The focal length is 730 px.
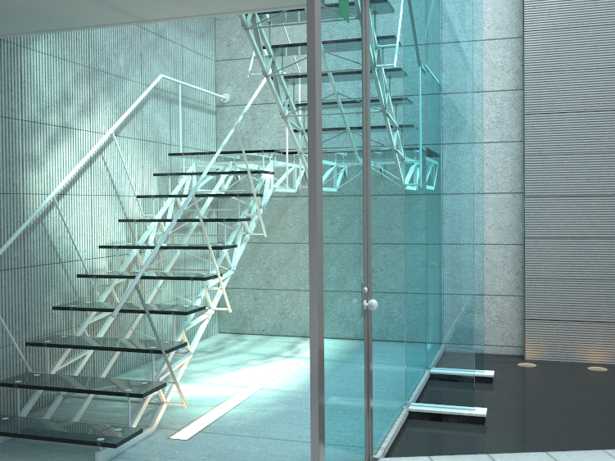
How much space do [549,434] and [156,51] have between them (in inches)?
147

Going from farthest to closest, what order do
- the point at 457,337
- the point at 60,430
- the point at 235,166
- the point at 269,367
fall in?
the point at 235,166 → the point at 269,367 → the point at 457,337 → the point at 60,430

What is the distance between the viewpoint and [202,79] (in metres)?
6.15

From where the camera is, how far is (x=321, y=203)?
2.40m

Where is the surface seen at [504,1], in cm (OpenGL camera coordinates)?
(154, 179, -570)

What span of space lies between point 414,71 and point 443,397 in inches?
71.5

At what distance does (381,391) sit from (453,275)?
90cm

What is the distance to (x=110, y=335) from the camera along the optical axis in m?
4.78

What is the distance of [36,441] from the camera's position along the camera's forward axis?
3501mm

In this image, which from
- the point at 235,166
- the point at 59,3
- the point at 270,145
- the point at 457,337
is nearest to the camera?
the point at 59,3

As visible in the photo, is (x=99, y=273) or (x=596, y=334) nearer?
(x=99, y=273)

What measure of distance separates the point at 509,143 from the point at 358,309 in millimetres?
3229

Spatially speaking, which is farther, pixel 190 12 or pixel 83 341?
pixel 83 341

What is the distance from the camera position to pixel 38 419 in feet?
11.4

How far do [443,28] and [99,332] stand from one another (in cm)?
264

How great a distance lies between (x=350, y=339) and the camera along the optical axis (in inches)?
112

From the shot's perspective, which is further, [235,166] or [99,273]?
[235,166]

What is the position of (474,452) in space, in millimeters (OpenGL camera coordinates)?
(800, -1063, -3513)

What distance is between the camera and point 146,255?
4.83 m

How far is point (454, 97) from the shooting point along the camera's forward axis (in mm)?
3980

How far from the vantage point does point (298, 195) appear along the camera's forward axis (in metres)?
6.22

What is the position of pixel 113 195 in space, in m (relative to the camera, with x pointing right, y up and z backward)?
(-1.30, 0.24, -4.82)

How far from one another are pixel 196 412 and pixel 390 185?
64.4 inches
